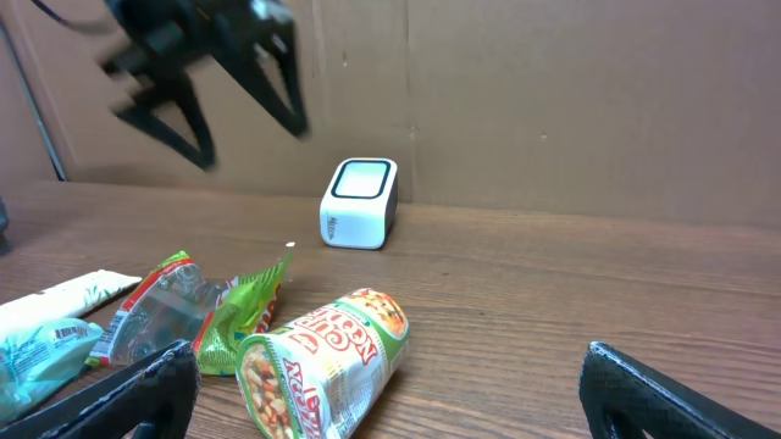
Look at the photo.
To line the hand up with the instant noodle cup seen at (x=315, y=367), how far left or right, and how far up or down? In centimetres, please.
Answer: 4.3 cm left, then 10.6 cm down
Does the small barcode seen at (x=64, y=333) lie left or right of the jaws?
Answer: left
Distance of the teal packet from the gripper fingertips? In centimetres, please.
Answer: 38.0 cm
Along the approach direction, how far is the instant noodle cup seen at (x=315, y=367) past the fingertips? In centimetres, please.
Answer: 10.3 cm
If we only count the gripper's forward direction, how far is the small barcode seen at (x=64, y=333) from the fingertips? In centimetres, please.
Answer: 19.6 cm
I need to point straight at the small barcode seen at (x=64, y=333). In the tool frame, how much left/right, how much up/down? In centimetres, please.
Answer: 28.4 cm left, then 16.3 cm down
